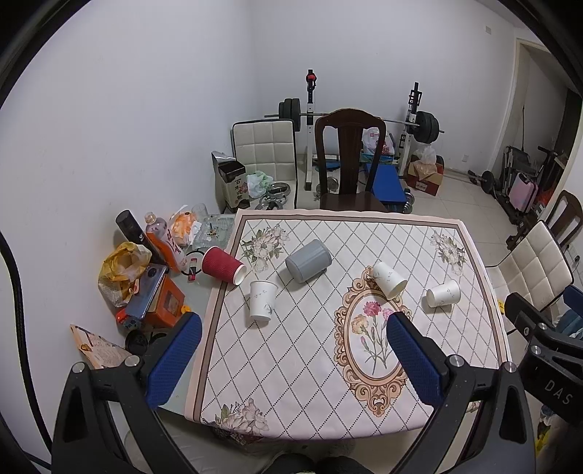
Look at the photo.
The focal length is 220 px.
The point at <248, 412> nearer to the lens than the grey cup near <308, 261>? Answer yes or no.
Yes

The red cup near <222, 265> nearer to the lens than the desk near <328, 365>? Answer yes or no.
No

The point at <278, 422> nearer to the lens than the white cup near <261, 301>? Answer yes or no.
Yes

